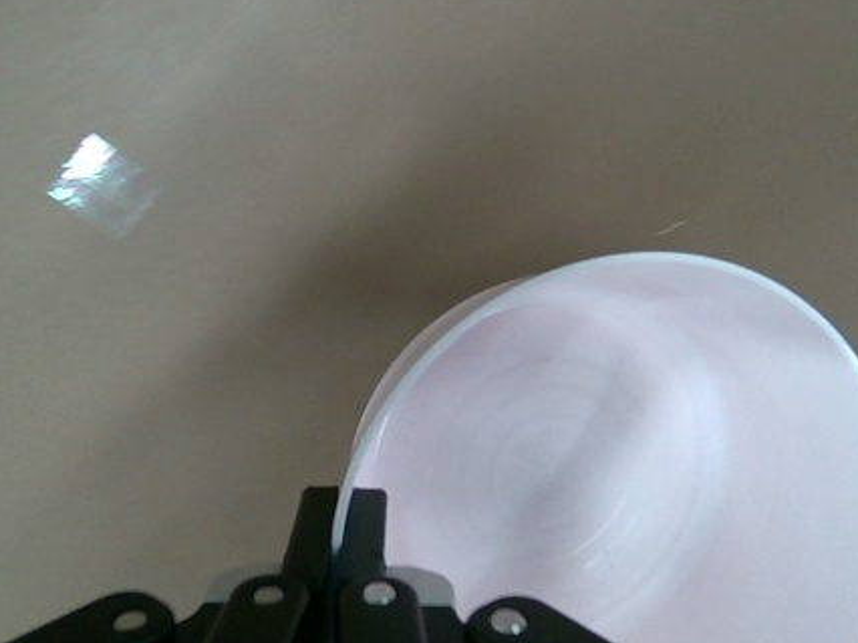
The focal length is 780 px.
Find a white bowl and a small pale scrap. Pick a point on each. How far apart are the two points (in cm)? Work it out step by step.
White bowl: at (641, 442), depth ~ 20.4 cm
Small pale scrap: at (105, 188), depth ~ 26.8 cm
Gap in the image plane ~ 17.8 cm
Depth gap = 26.8 - 20.4 = 6.4 cm
Straight-line distance = sqrt(gap in the image plane**2 + depth gap**2) = sqrt(17.8**2 + 6.4**2) = 18.9 cm
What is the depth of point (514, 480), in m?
0.206
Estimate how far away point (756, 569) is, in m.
0.183
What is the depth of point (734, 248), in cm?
30.3
